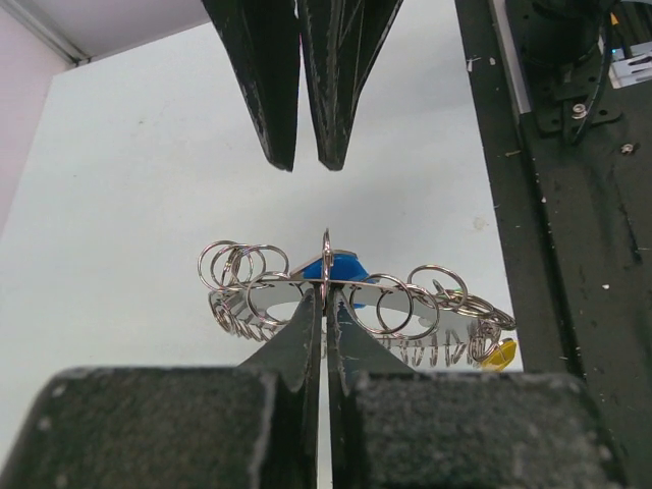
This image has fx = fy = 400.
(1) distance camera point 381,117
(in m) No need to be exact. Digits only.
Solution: 0.46
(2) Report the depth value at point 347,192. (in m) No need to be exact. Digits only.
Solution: 0.44
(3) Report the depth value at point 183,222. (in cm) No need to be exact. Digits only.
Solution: 50
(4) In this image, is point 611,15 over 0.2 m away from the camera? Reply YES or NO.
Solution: YES.
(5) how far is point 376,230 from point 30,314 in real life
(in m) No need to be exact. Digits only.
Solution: 0.48
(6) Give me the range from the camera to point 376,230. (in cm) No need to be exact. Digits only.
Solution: 41
